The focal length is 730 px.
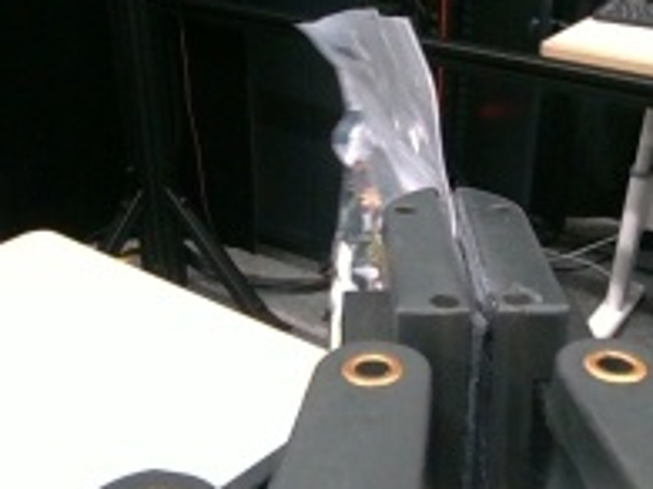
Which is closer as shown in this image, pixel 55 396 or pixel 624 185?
pixel 55 396

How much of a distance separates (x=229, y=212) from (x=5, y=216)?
0.48 metres

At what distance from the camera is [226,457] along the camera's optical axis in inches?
19.28

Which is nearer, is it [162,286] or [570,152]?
[162,286]

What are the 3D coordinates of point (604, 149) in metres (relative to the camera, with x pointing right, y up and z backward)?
(0.775, 0.266, -1.957)

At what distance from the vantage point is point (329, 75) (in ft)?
5.54

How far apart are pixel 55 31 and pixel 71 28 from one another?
4.0cm

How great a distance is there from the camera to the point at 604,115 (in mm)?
1910

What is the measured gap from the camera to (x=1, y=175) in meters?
1.55

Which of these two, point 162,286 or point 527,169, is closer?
point 162,286

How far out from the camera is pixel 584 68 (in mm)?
1017

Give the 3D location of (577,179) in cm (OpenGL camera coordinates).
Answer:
(72.1, 18.7, -202.7)

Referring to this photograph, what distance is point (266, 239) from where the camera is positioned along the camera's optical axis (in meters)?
1.95

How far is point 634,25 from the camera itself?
4.224ft

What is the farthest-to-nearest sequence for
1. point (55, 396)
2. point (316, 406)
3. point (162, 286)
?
point (162, 286) → point (55, 396) → point (316, 406)

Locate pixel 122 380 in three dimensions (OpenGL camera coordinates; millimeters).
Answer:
(-150, -99, -558)

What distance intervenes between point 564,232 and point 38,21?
146.0 cm

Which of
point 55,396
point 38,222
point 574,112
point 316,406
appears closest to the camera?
point 316,406

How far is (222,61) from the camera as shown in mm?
1570

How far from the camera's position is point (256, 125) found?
170.0 cm

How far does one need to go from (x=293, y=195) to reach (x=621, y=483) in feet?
5.97

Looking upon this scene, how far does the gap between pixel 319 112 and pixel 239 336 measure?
1.20 metres

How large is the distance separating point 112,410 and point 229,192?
1.24 metres
